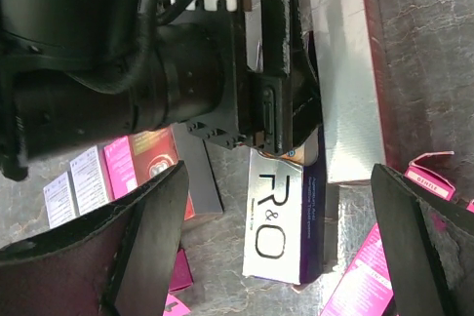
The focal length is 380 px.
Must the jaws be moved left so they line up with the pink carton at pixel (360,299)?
Nope
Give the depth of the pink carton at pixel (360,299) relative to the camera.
About 246 millimetres
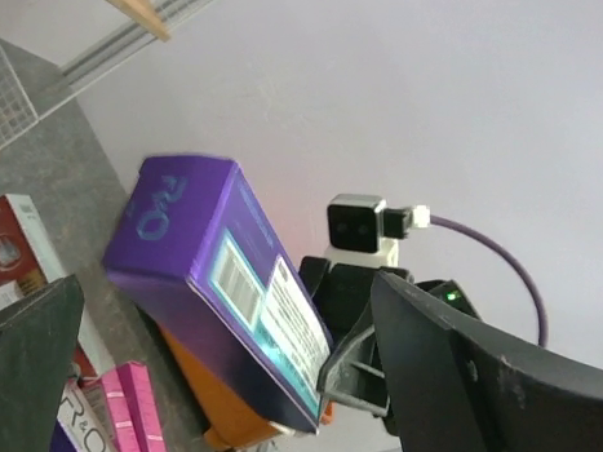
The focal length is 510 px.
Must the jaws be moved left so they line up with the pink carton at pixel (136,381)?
Yep
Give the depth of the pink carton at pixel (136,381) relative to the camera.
About 556 millimetres
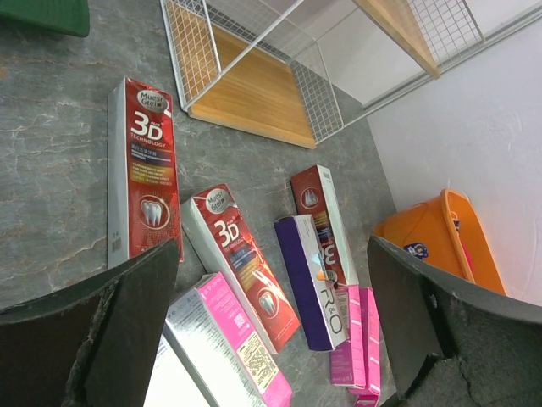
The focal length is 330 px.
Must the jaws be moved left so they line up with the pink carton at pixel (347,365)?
Nope
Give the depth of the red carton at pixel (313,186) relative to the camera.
About 533 millimetres
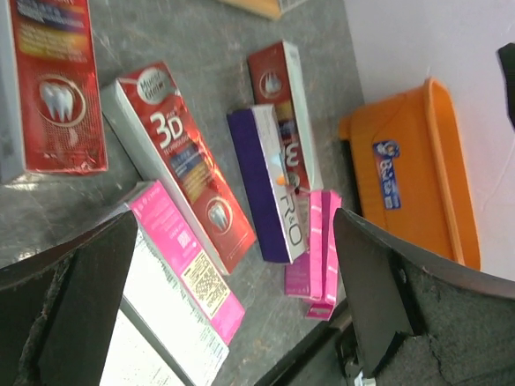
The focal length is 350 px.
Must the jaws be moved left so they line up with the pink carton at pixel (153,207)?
Yep
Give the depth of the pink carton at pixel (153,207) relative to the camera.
About 278 millimetres
